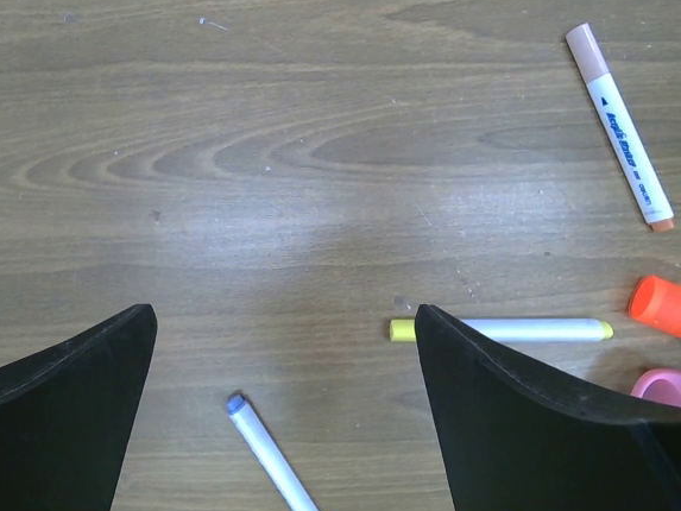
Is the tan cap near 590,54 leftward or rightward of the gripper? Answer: Right, judging by the image.
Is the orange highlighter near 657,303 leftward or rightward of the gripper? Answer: Right, judging by the image.
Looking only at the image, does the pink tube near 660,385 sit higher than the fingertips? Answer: No.
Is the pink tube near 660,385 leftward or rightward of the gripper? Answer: Right, judging by the image.
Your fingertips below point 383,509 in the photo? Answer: No.
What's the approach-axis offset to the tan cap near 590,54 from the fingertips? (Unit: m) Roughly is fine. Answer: Roughly 0.17 m ahead of the tips.
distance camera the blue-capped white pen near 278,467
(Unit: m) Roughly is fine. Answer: Roughly 0.27 m from the viewpoint.
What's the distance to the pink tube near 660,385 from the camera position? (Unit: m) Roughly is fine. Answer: I'd say 0.24 m.
